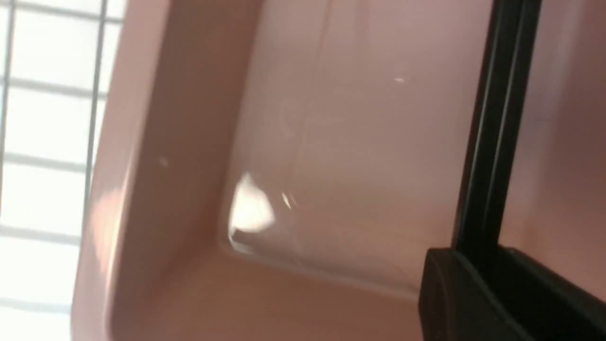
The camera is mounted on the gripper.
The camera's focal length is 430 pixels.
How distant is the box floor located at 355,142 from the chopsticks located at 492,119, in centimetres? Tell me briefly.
Best guess: 13.9 centimetres.

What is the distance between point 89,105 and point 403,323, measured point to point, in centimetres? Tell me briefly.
Just about 21.0 centimetres.

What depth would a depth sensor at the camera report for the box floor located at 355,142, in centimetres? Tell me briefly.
Looks like 24.3 centimetres.

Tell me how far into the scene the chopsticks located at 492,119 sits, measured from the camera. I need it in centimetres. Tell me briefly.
10.5 centimetres.

